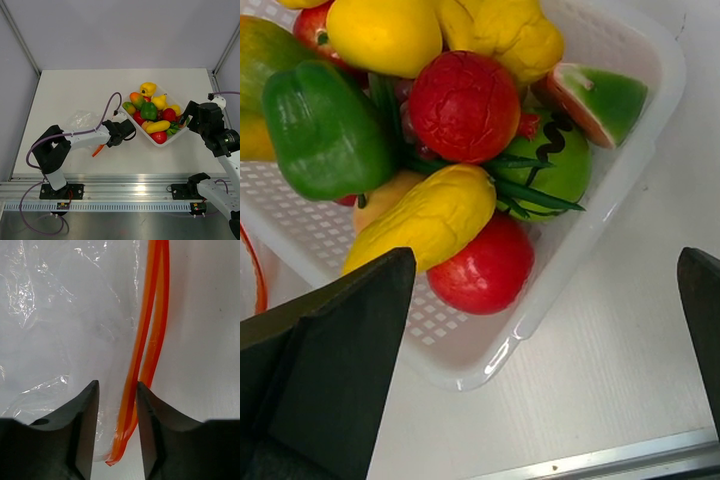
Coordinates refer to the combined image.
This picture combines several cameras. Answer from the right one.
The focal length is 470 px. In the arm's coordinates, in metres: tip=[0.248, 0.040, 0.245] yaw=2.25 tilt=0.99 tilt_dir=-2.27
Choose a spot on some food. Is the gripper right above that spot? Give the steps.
Food: at (464, 104)
Going straight down, the gripper lands at: (631, 249)
Offset right in the picture ≈ -0.071 m
Offset up in the picture ≈ 0.082 m
Picture right, in the arm's axes = (cos(yaw), sin(yaw)) = (cos(2.25), sin(2.25)) = (-0.628, 0.778)
Picture up, in the arm's axes = (-sin(yaw), cos(yaw)) = (-0.778, -0.628)
Move = offset right × picture right + offset up × picture up = -0.071 × (-0.628, 0.778) + 0.082 × (-0.778, -0.628) = (-0.019, -0.107) m
New position = tip + move = (0.248, 0.040) + (-0.019, -0.107) = (0.229, -0.067) m
Length of the move = √((-0.019)² + (-0.107)²) = 0.109 m
Lined up (within 0.02 m)? 0.109 ≥ 0.02, so no
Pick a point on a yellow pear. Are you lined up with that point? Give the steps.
Yellow pear: at (389, 14)
Going straight down, the gripper lands at: (631, 249)
Offset right in the picture ≈ -0.133 m
Offset up in the picture ≈ 0.152 m
Picture right, in the arm's axes = (cos(yaw), sin(yaw)) = (cos(2.25), sin(2.25)) = (-0.628, 0.778)
Picture up, in the arm's axes = (-sin(yaw), cos(yaw)) = (-0.778, -0.628)
Move = offset right × picture right + offset up × picture up = -0.133 × (-0.628, 0.778) + 0.152 × (-0.778, -0.628) = (-0.035, -0.199) m
New position = tip + move = (0.248, 0.040) + (-0.035, -0.199) = (0.213, -0.159) m
Length of the move = √((-0.035)² + (-0.199)²) = 0.202 m
Lined up (within 0.02 m)? 0.202 ≥ 0.02, so no
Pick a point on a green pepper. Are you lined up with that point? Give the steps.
Green pepper: at (324, 129)
Going straight down, the gripper lands at: (631, 249)
Offset right in the picture ≈ -0.168 m
Offset up in the picture ≈ 0.077 m
Picture right, in the arm's axes = (cos(yaw), sin(yaw)) = (cos(2.25), sin(2.25)) = (-0.628, 0.778)
Picture up, in the arm's axes = (-sin(yaw), cos(yaw)) = (-0.778, -0.628)
Move = offset right × picture right + offset up × picture up = -0.168 × (-0.628, 0.778) + 0.077 × (-0.778, -0.628) = (0.046, -0.179) m
New position = tip + move = (0.248, 0.040) + (0.046, -0.179) = (0.294, -0.139) m
Length of the move = √(0.046² + (-0.179)²) = 0.185 m
Lined up (within 0.02 m)? 0.185 ≥ 0.02, so no
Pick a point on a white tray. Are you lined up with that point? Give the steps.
White tray: at (640, 39)
Going straight down, the gripper lands at: (631, 249)
Offset right in the picture ≈ 0.022 m
Offset up in the picture ≈ 0.125 m
Picture right, in the arm's axes = (cos(yaw), sin(yaw)) = (cos(2.25), sin(2.25)) = (-0.628, 0.778)
Picture up, in the arm's axes = (-sin(yaw), cos(yaw)) = (-0.778, -0.628)
Move = offset right × picture right + offset up × picture up = 0.022 × (-0.628, 0.778) + 0.125 × (-0.778, -0.628) = (-0.111, -0.061) m
New position = tip + move = (0.248, 0.040) + (-0.111, -0.061) = (0.137, -0.021) m
Length of the move = √((-0.111)² + (-0.061)²) = 0.127 m
Lined up (within 0.02 m)? 0.127 ≥ 0.02, so no
